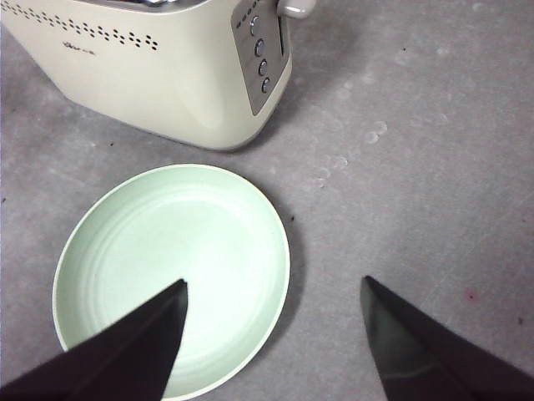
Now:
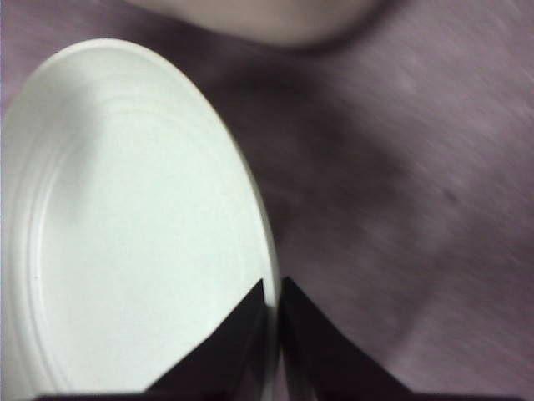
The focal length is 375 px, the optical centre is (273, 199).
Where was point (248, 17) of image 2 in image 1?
[195, 131]
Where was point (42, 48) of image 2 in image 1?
[32, 138]
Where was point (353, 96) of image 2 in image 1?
[246, 173]
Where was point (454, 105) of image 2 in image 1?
[292, 178]
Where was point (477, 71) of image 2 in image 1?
[302, 164]
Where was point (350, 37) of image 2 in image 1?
[243, 145]
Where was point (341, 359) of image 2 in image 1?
on the gripper
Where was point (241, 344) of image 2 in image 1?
on the gripper
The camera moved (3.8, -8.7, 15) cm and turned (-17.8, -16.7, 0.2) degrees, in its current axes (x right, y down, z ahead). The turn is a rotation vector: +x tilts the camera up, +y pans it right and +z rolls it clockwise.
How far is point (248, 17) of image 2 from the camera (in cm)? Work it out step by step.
In image 1: (195, 131)
Lens distortion: small
With the camera's turn undone = (195, 131) rotated by (17.8, 16.7, -0.2) degrees = (303, 1)
Shift in x = 303 − 248 = 55 px
Pixels from centre = 303 − 273 = 30 px
Depth = (focal length × move right − pixels from centre × move ahead) ÷ shift = (375 × 3.8 − 30 × 15) ÷ 55 = (1425 − 450) ÷ 55 = 975 ÷ 55 = 17.7 cm
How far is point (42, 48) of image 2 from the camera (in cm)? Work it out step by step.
In image 1: (32, 138)
Lens distortion: small
With the camera's turn undone = (32, 138) rotated by (17.8, 16.7, -0.2) degrees = (150, 25)
Shift in x = 150 − 42 = 108 px
Pixels from centre = 150 − 273 = -123 px
Depth = (focal length × move right − pixels from centre × move ahead) ÷ shift = (375 × 3.8 − (-123) × 15) ÷ 108 = (1425 − (-1845)) ÷ 108 = 3270 ÷ 108 = 30.3 cm
